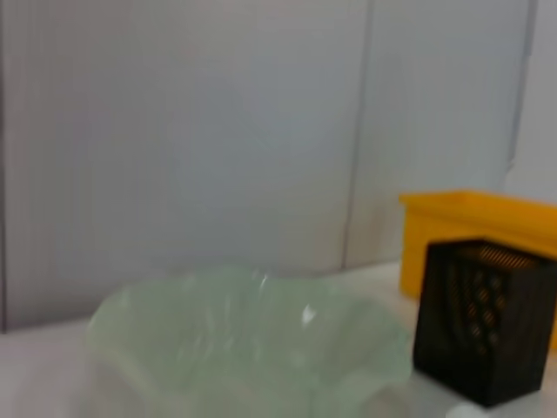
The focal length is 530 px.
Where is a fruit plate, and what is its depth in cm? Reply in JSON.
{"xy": [244, 347], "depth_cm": 43.6}
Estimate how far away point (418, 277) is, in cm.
59.5
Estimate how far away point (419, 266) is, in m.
0.591
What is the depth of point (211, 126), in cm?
52.8
